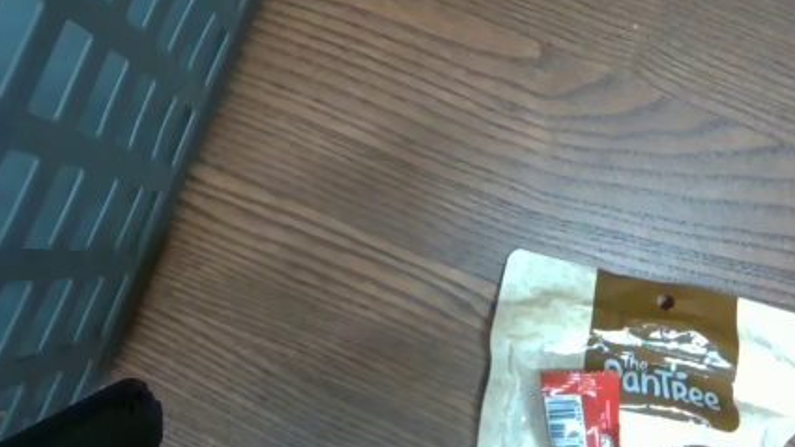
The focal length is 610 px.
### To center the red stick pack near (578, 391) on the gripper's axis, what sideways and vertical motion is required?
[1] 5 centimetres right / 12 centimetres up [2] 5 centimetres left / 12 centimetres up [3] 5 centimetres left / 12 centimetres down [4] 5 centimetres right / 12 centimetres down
[4] 5 centimetres right / 12 centimetres down

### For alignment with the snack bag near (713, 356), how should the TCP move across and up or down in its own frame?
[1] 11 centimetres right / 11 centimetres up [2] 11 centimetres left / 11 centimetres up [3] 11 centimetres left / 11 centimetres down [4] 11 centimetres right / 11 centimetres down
[4] 11 centimetres right / 11 centimetres down

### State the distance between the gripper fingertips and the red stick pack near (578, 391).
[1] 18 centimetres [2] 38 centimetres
[1] 18 centimetres

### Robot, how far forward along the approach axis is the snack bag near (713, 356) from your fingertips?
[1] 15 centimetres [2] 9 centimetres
[1] 15 centimetres

